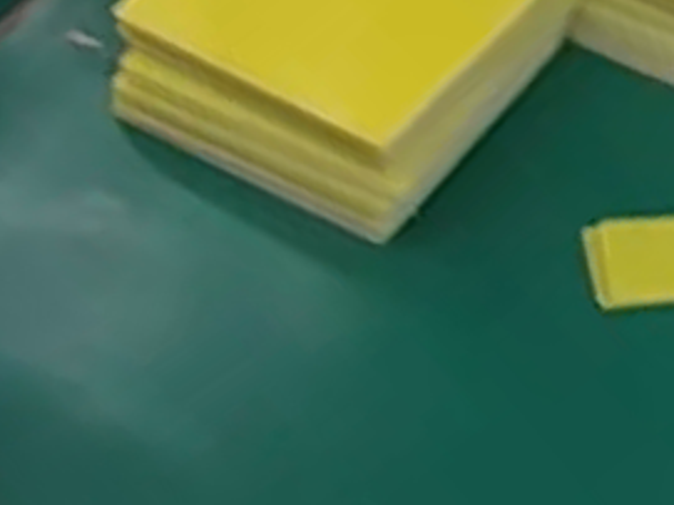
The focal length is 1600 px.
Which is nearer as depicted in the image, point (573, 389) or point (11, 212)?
point (573, 389)

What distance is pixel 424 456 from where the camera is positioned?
0.566 metres

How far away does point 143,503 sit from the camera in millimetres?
556

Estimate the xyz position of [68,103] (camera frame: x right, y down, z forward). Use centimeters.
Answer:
(-10.8, -6.1, 66.7)

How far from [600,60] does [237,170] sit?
16.5cm

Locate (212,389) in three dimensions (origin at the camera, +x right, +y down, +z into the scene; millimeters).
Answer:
(-44, 49, 590)

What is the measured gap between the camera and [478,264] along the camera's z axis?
0.614 metres

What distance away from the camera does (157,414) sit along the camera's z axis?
23.01 inches

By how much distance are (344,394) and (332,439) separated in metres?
0.020

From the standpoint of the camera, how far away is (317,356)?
59.6 centimetres

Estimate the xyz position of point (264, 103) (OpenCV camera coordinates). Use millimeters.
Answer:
(-28, -57, 622)

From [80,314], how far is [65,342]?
1.3 cm

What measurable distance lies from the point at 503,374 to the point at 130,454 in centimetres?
13.4

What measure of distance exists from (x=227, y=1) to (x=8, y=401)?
206 mm

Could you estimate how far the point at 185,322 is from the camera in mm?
608

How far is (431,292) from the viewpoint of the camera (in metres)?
0.609

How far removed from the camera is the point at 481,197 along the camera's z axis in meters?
0.637

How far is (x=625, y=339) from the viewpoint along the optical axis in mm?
586

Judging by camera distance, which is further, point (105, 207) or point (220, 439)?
point (105, 207)

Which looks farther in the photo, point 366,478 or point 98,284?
point 98,284

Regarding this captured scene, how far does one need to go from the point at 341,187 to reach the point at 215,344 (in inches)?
2.98
